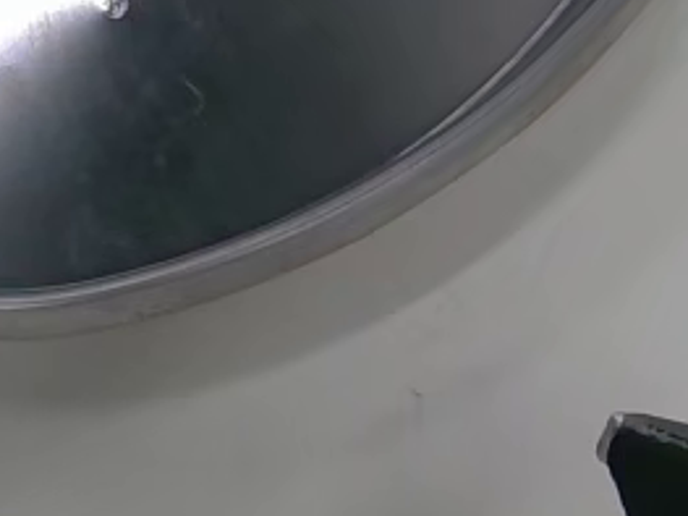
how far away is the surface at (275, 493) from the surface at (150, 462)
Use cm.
Around 1.9 cm

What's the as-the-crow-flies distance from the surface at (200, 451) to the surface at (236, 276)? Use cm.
Around 2.9 cm

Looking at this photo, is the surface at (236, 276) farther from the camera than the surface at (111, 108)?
No

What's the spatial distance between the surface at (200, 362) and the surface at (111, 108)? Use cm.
Around 4.2 cm

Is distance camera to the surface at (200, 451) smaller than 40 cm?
Yes

